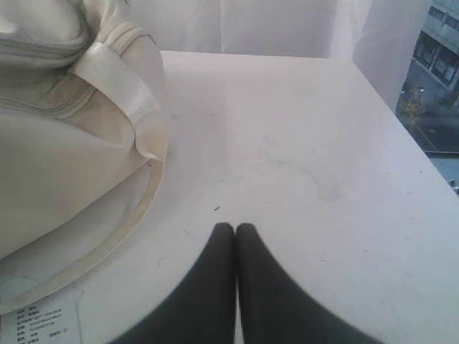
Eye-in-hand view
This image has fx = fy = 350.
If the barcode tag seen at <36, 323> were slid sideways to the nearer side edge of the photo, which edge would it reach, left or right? left
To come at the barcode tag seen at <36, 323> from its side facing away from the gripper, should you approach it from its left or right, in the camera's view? left
